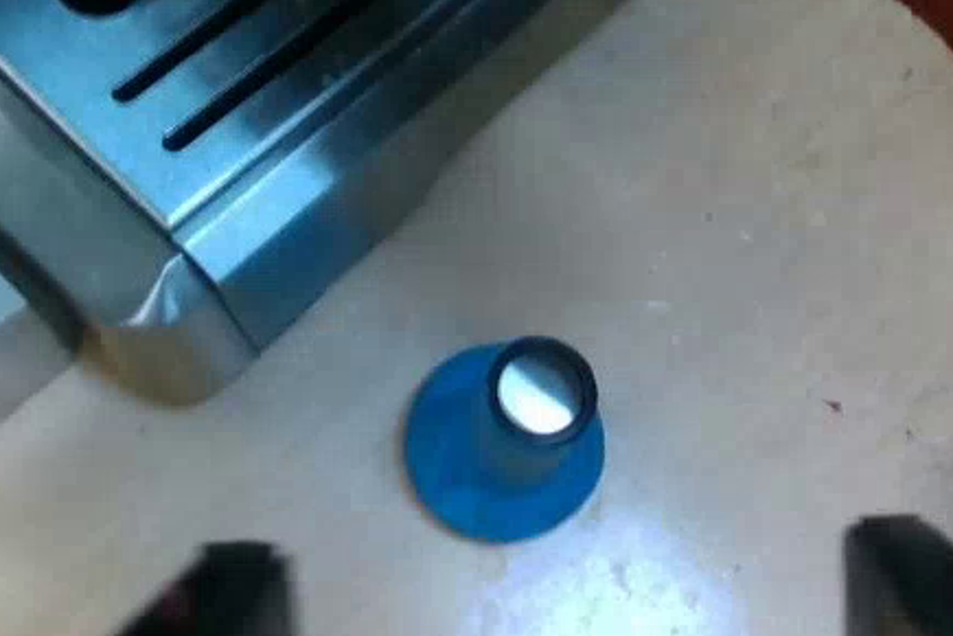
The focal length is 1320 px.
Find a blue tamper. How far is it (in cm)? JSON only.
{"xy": [509, 439], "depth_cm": 27.7}
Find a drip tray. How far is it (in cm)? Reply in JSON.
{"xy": [263, 16], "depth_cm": 30.3}
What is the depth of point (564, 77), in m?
0.373
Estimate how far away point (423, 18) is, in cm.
31.0
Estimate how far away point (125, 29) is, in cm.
29.7
